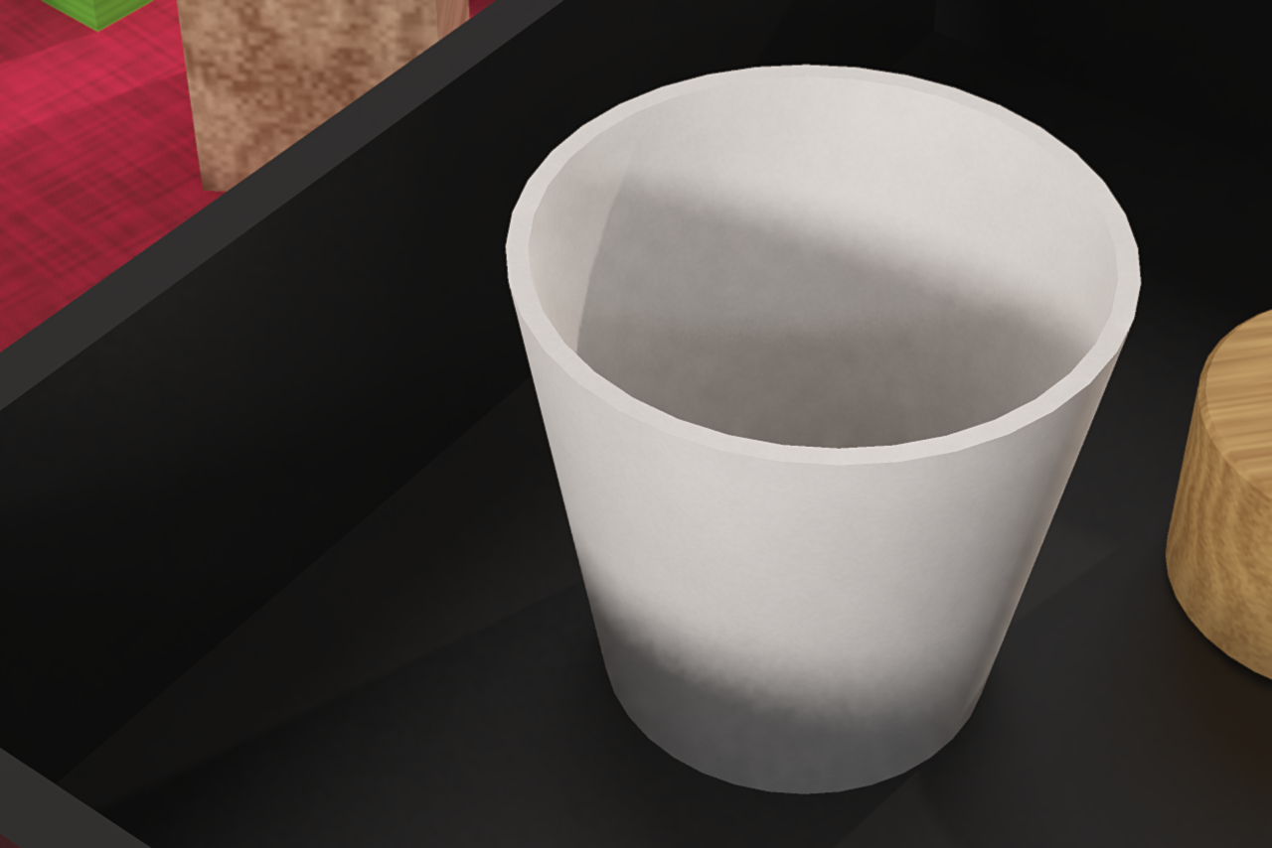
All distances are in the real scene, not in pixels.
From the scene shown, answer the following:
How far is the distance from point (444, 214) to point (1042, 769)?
126 mm

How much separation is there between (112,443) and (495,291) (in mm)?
88

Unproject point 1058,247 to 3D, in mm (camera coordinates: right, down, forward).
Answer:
(61, -25, 369)

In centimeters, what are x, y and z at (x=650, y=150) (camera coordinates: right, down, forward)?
(0.2, -4.0, 37.9)

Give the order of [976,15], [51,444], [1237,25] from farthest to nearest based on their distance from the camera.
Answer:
[976,15], [1237,25], [51,444]

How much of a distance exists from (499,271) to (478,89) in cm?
3.9

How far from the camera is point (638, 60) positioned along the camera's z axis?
437mm

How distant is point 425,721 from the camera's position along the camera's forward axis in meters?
0.393

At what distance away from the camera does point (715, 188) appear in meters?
0.388

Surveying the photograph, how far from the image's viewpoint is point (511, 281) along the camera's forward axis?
0.346m

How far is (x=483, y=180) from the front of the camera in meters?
0.412

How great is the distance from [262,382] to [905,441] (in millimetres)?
102

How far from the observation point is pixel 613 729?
0.392 m

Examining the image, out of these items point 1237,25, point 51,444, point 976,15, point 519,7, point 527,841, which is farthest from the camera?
point 976,15

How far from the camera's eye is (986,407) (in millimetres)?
393

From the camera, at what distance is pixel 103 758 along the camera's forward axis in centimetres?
38.8

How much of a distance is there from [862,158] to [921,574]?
75 mm

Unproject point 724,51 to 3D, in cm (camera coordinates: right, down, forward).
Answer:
(1.6, -6.7, 46.0)

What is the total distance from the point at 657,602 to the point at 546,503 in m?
0.074

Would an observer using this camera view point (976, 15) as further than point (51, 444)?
Yes

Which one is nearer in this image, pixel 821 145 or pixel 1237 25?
pixel 821 145

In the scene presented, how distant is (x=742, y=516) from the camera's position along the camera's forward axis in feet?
1.087

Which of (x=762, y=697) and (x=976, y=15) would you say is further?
(x=976, y=15)
